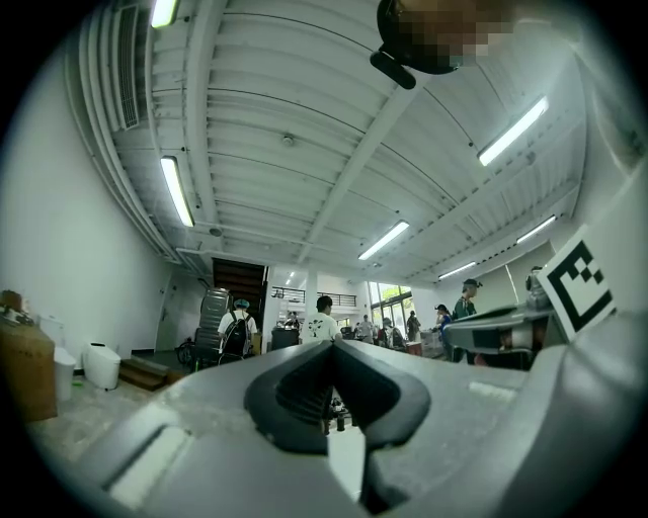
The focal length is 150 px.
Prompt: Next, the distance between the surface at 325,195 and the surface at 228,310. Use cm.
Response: 277

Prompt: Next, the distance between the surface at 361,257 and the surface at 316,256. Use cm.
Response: 108

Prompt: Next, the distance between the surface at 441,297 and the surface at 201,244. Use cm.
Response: 701

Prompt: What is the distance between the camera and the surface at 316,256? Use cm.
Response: 341

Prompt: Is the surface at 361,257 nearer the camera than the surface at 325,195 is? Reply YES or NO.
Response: NO

